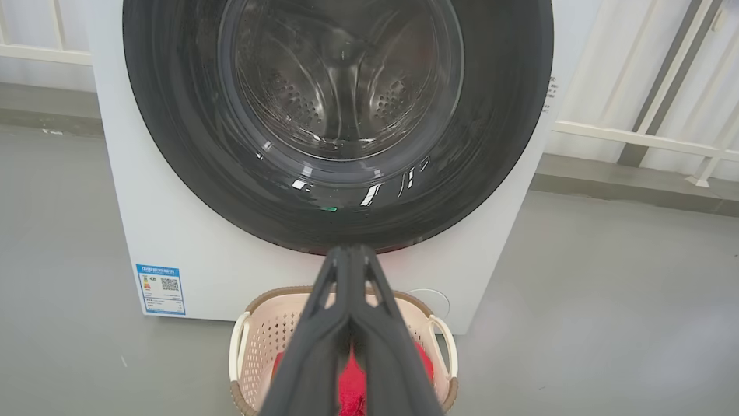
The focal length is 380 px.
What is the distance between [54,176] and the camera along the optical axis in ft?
3.51

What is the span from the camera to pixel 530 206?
1.38 meters

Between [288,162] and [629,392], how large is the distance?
0.77 metres

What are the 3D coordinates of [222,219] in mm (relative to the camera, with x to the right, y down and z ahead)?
(-222, 19, 573)

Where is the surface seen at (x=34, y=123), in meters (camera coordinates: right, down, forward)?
(-1.172, -0.299, 1.283)

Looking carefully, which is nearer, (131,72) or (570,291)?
(131,72)

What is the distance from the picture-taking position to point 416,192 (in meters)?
0.53

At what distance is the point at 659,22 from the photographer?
4.808 feet

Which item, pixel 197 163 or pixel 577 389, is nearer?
pixel 197 163

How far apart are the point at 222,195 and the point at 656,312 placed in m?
1.07

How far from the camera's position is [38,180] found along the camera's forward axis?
41.31 inches

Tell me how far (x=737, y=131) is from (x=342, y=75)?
2021 mm

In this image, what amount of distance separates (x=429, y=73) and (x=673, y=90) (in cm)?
169.6

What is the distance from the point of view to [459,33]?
0.45 metres

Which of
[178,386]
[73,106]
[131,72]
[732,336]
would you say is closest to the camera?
[131,72]

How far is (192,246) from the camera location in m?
0.59

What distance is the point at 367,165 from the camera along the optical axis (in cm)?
57.5

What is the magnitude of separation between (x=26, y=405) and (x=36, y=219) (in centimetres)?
54.6

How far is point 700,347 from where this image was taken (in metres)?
0.85

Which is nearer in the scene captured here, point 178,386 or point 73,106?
point 178,386

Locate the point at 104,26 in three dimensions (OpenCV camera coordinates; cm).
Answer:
(-31.0, -21.3, 43.5)

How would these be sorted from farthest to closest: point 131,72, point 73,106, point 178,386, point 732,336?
1. point 73,106
2. point 732,336
3. point 178,386
4. point 131,72

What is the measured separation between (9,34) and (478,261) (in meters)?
1.68
